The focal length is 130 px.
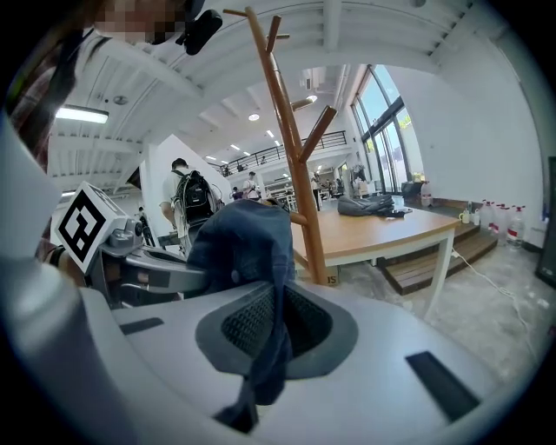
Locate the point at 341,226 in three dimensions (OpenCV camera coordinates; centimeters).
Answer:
(35.7, 4.5, 71.3)

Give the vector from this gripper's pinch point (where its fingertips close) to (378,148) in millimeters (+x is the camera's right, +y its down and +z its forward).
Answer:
(3579, -2613, 3648)

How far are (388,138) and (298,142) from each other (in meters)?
5.04

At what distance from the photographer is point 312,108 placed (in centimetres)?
499.7

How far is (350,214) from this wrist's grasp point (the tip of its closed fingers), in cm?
93.3

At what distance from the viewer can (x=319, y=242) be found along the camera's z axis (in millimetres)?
229

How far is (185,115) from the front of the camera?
4.971ft

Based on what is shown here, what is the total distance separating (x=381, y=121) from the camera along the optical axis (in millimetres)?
2907

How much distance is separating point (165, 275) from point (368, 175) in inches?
253.25

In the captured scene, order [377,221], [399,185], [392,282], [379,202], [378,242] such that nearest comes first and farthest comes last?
[378,242], [377,221], [379,202], [392,282], [399,185]

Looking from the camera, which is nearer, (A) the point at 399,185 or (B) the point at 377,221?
(B) the point at 377,221

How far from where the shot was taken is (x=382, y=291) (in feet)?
3.24

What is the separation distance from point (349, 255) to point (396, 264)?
1250mm

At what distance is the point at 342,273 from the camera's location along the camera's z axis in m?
1.44

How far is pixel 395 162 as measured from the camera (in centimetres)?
312.4

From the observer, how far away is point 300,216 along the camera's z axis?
0.22 m

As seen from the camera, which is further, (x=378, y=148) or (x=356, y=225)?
(x=378, y=148)

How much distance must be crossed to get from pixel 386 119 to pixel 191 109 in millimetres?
4877

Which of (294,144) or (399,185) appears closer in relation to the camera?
(294,144)

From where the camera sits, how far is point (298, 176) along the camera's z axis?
21.3 centimetres

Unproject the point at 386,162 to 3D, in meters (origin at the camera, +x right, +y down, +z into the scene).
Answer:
(3.670, -1.956, 3.586)

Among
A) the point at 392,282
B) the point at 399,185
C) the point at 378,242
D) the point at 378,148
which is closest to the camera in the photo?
the point at 378,242

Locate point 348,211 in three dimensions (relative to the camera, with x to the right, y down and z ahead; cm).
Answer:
(50.4, -5.1, 89.3)

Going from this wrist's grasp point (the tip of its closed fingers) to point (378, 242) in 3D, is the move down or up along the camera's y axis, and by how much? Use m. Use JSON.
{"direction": "down", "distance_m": 0.036}

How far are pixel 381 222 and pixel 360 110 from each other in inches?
241.52

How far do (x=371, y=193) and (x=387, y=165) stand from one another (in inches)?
52.59
